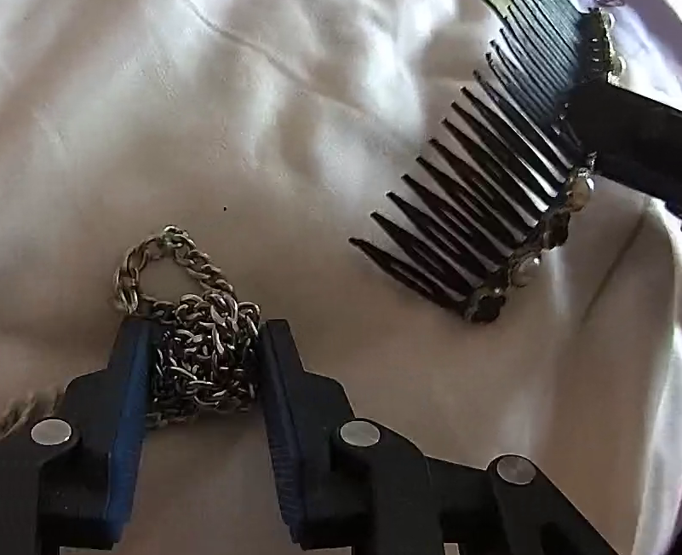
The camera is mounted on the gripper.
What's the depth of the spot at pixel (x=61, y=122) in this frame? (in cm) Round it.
12
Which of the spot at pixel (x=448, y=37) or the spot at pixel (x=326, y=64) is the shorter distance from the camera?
spot at pixel (x=326, y=64)
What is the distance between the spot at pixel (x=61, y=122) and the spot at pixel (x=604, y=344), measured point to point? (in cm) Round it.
17
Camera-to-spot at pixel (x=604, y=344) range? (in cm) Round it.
15
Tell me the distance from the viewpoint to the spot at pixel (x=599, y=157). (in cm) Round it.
13
